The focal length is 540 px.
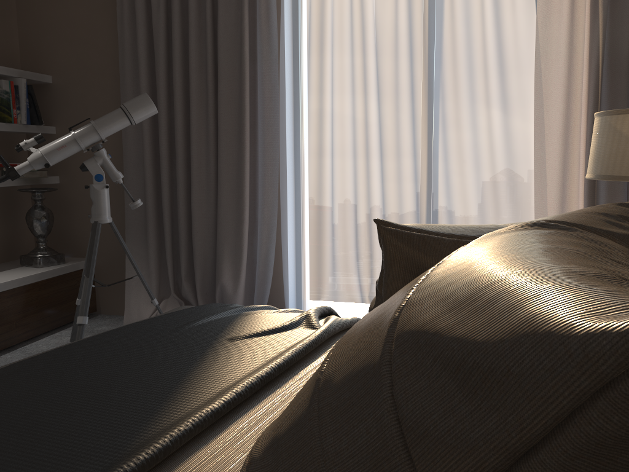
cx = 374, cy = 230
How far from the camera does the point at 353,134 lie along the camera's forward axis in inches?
124

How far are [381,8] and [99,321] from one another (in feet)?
8.70

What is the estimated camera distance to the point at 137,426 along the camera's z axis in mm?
891

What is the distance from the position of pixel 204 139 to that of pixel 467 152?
1559mm

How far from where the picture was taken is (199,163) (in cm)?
323

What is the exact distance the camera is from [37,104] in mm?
3378

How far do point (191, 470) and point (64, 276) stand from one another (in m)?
3.09

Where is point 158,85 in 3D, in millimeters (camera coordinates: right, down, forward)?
(-1284, -865, 3226)

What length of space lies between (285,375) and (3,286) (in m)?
2.57

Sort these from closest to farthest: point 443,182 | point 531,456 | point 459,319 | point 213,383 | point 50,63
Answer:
point 531,456, point 459,319, point 213,383, point 443,182, point 50,63

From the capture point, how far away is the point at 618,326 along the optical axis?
10.2 inches

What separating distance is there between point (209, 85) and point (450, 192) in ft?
5.06

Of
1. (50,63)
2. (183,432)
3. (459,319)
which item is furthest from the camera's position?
(50,63)

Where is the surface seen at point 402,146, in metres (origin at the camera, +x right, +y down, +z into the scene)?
(0.17, -0.49, 3.15)

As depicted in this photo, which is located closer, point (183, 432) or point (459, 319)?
point (459, 319)

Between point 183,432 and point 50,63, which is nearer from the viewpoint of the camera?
point 183,432

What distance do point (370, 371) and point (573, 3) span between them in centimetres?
289

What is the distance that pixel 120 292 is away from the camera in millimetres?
3651

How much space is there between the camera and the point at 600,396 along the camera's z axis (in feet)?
0.91

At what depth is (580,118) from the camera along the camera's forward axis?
285 centimetres

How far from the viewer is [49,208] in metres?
3.66

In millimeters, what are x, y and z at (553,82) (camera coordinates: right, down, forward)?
(961, -793, 2885)
